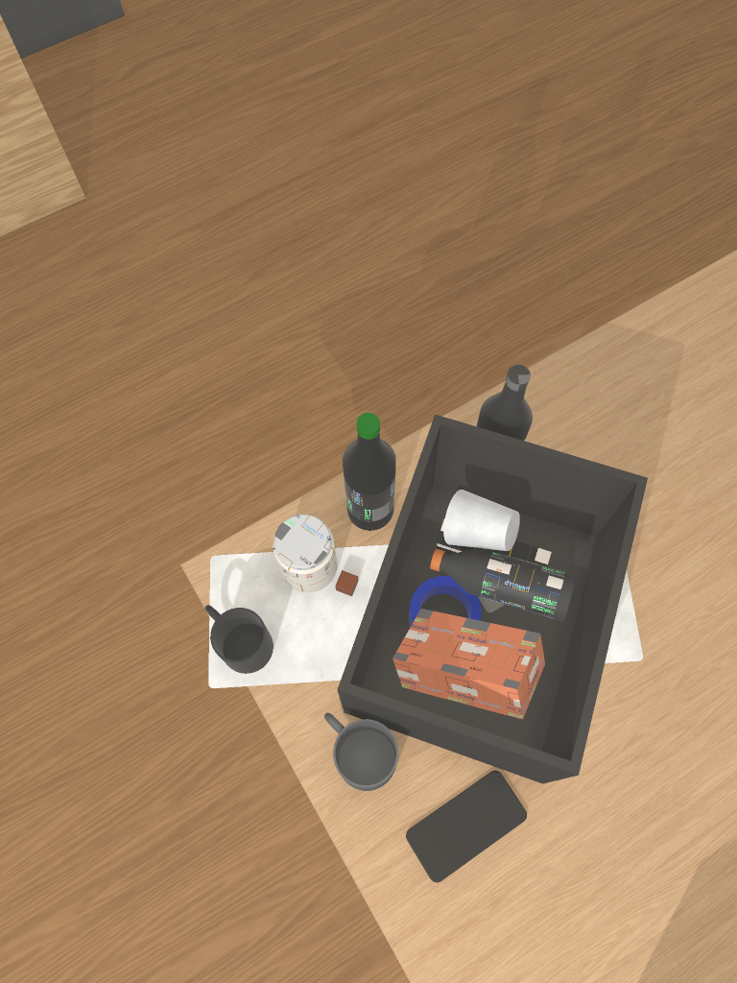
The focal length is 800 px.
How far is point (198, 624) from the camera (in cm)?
196.2
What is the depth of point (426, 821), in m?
1.110
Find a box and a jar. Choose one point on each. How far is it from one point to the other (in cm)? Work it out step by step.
Box: at (471, 661), depth ≈ 103.3 cm
Jar: at (305, 553), depth ≈ 114.1 cm
Gap in the image plane ≈ 26.0 cm
Depth gap = 114.1 - 103.3 = 10.8 cm
Straight-line distance = sqrt(gap in the image plane^2 + depth gap^2) = sqrt(26.0^2 + 10.8^2) = 28.2 cm
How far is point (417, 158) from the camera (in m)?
2.530
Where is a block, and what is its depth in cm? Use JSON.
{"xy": [346, 583], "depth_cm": 122.3}
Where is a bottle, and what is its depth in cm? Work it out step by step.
Pixel: (369, 476)
Edge pixels: (344, 471), (394, 471)
Size in pixels = 394 - 344 = 50 px
Actual size ≈ 7.1 cm
Distance from the camera = focal length * actual size / size in pixels = 800 * 7.1 / 50 = 113.6 cm
